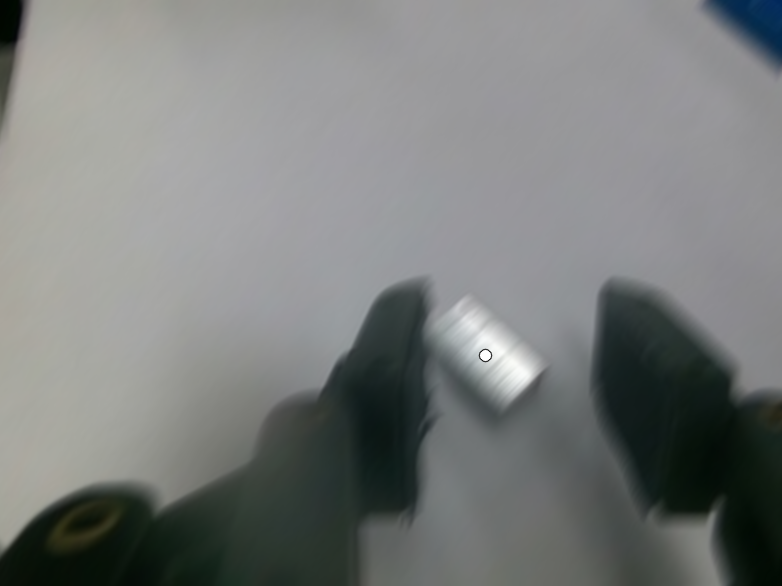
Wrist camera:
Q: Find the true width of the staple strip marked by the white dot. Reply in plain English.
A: I'd put it at 0.5 inches.
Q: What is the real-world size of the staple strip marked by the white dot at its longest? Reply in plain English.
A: About 1.0 inches, I think.
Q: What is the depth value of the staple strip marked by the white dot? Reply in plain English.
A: Close to 4.5 inches.
